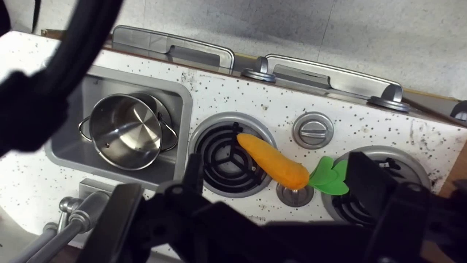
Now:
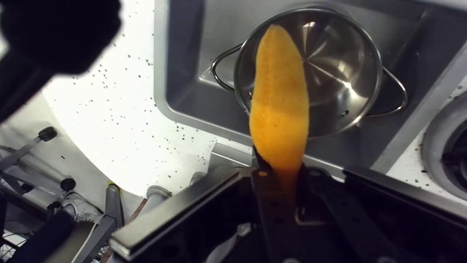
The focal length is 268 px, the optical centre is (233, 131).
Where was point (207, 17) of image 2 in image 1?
[82, 100]
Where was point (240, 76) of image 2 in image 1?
[94, 132]
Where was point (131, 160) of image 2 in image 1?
[31, 201]
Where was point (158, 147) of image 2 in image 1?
[49, 187]
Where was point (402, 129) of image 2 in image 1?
[176, 154]
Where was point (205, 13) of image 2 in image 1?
[80, 98]
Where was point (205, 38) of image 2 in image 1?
[82, 112]
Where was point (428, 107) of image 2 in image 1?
[183, 141]
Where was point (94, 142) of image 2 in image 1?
[4, 190]
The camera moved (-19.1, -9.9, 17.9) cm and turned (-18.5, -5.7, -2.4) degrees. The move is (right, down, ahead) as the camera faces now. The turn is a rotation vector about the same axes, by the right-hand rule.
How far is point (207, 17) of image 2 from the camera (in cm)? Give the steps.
Same point in image 1: (82, 100)
Lens distortion: small
With the camera's turn undone = (82, 100) rotated by (18.5, 5.7, 2.4) degrees = (106, 3)
Disparity in x = 106 − 207 = -101 px
Pixels from centre = 106 − 233 = -127 px
Depth = (focal length × move right − pixels from centre × move ahead) / disparity = (268 × (-19.1) − (-127) × 17.9) / (-101) = (-5118.8 − (-2273.3)) / (-101) = -2845.5 / (-101) = 28.2 cm
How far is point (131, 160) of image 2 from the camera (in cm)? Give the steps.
Same point in image 1: (31, 201)
Lens distortion: small
With the camera's turn undone = (31, 201) rotated by (18.5, 5.7, 2.4) degrees = (74, 104)
Disparity in x = 74 − 131 = -57 px
Pixels from centre = 74 − 233 = -159 px
Depth = (focal length × move right − pixels from centre × move ahead) / disparity = (268 × (-19.1) − (-159) × 17.9) / (-57) = (-5118.8 − (-2846.1)) / (-57) = -2272.7 / (-57) = 39.9 cm
